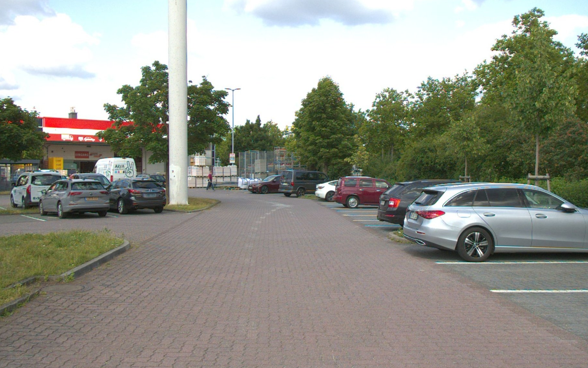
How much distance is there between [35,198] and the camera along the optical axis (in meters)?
24.5

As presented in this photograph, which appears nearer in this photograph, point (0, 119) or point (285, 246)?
point (285, 246)

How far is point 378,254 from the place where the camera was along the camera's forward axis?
426 inches

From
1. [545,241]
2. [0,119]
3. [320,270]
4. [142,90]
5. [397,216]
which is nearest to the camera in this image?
[320,270]

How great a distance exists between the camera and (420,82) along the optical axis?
5687 cm

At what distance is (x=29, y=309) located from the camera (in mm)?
5926

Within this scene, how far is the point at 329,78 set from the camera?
48.3 meters

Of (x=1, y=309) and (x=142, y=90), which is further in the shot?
(x=142, y=90)

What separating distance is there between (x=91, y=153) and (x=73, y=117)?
5903 mm

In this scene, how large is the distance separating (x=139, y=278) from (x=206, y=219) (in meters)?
10.9

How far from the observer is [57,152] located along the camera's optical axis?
250 ft

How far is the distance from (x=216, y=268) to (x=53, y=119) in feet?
247

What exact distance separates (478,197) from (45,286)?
7.57 meters

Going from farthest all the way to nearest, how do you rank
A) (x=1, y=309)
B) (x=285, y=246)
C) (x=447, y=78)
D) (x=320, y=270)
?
(x=447, y=78), (x=285, y=246), (x=320, y=270), (x=1, y=309)

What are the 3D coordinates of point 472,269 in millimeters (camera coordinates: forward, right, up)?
(8998, 3086, -1409)

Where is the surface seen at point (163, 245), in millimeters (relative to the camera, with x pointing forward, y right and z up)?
(11718, -2918, -1318)

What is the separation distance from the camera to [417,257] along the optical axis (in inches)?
411

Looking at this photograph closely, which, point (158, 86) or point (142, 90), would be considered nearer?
point (142, 90)

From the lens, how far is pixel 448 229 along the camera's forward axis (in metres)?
9.88

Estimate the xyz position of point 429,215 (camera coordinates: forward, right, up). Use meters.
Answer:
(10.03, 2.63, -0.57)

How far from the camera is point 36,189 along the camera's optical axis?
24.2 metres

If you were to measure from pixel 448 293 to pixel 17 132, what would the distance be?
66.7 feet

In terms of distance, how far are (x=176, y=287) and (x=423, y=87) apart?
5295 cm
